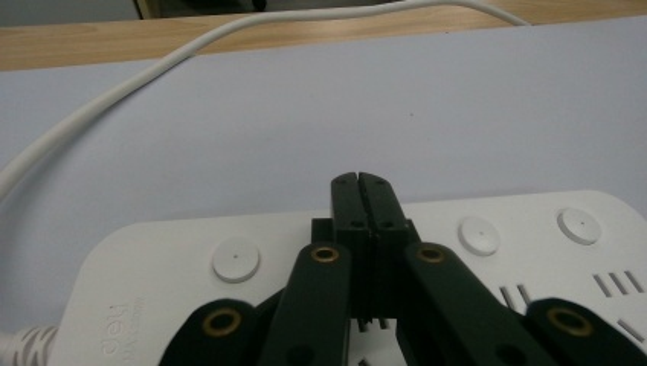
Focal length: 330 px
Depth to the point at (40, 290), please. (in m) It's 0.122 m away.
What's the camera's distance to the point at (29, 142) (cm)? Its depth is about 16.5 cm.
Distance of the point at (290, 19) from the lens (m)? 0.253 m from the camera.
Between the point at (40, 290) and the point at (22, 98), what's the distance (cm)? They're about 12.3 cm apart.
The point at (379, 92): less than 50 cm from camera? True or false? true
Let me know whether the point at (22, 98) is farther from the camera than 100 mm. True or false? true
